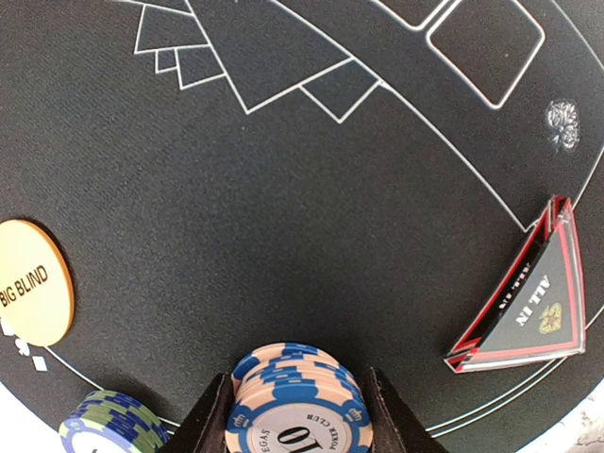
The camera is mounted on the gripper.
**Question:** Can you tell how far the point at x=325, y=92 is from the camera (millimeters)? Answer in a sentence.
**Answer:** In camera coordinates, the point at x=325, y=92 has a depth of 86 millimeters.

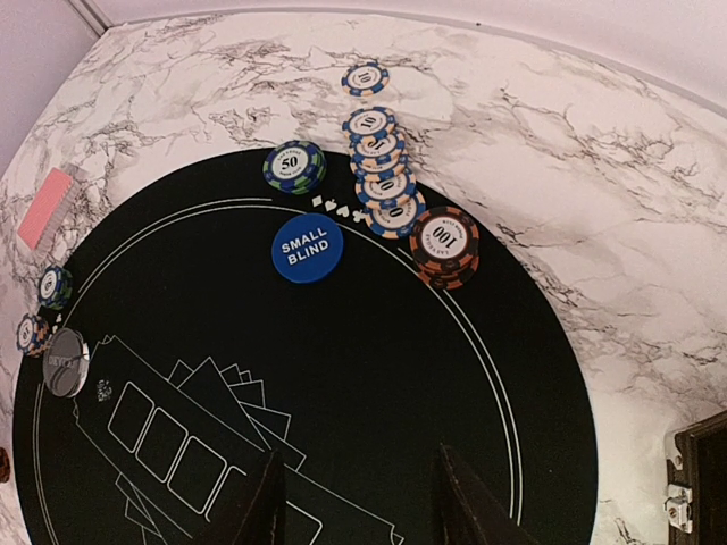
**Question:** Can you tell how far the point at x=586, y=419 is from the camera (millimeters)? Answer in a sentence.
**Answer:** In camera coordinates, the point at x=586, y=419 has a depth of 183 millimeters.

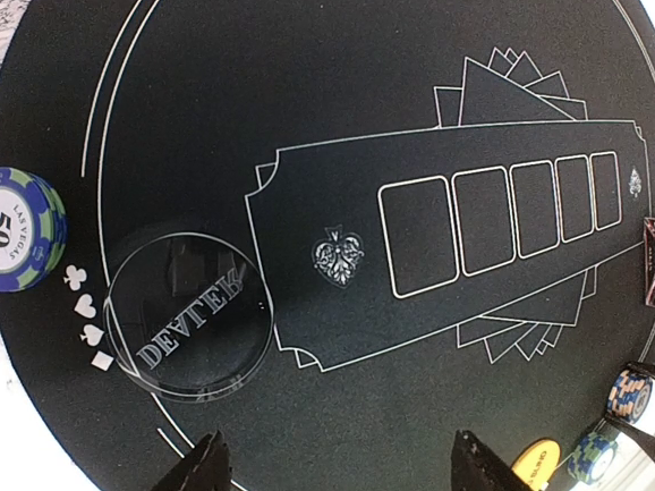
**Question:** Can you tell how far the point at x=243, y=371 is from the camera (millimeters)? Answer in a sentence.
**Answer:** In camera coordinates, the point at x=243, y=371 has a depth of 137 millimeters.

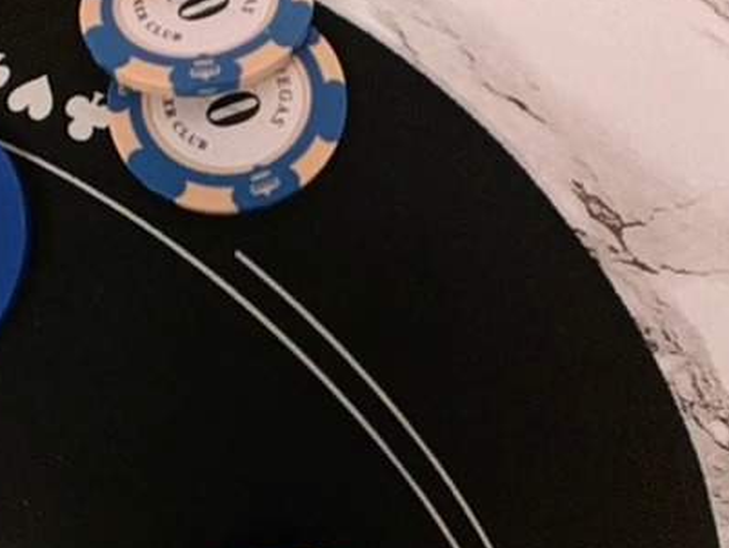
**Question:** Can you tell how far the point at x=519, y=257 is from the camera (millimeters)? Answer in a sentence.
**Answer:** In camera coordinates, the point at x=519, y=257 has a depth of 110 millimeters.

